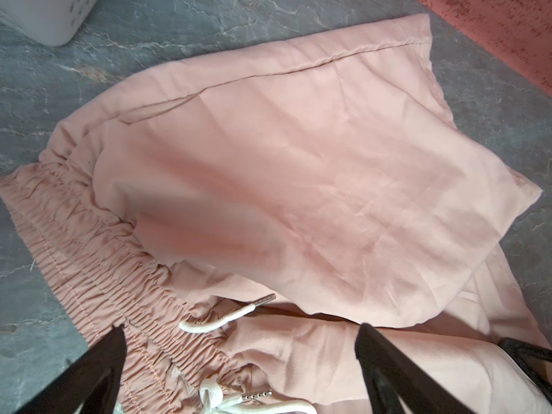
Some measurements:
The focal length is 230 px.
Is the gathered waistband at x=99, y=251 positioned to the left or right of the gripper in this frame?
Left
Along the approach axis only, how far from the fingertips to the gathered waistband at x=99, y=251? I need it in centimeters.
6.6 cm
